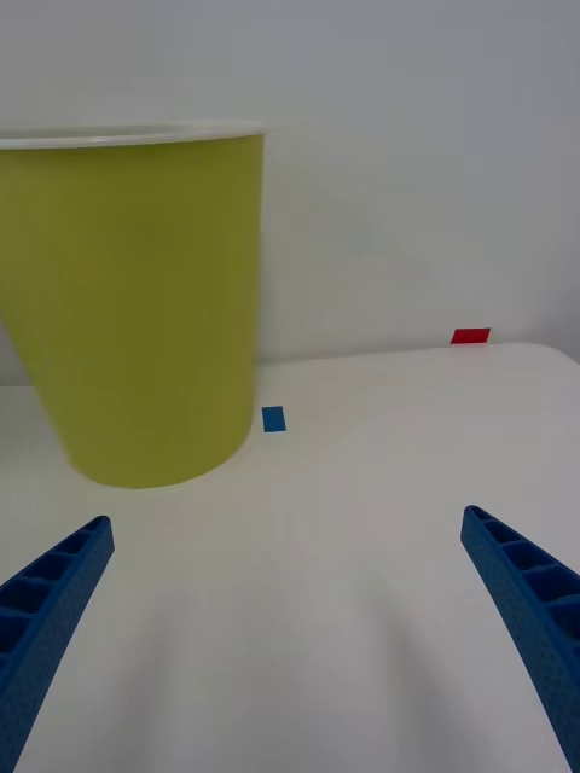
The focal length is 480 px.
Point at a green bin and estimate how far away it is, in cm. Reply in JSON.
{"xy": [138, 302], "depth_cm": 26.3}
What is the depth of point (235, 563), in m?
0.291
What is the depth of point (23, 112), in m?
0.353
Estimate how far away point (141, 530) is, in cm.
31.4
